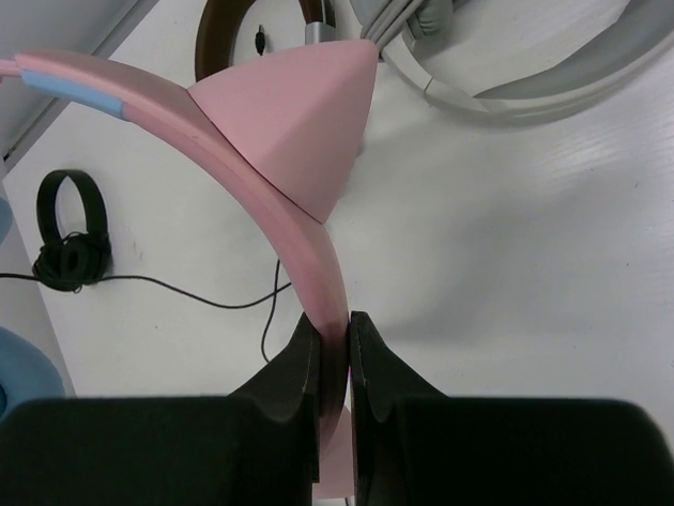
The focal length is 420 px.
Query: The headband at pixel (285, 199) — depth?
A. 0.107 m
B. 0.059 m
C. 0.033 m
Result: A.
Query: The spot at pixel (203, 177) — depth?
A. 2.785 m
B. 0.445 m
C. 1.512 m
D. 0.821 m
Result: B.
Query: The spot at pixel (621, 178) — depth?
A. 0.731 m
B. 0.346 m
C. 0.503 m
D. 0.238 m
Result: D.
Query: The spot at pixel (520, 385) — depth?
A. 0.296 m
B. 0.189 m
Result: A.
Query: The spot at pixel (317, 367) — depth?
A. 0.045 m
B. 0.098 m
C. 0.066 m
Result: B.
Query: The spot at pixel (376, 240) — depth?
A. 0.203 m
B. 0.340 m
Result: B.
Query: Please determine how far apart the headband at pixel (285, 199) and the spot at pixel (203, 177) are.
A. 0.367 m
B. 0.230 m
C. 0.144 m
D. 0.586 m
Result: A.
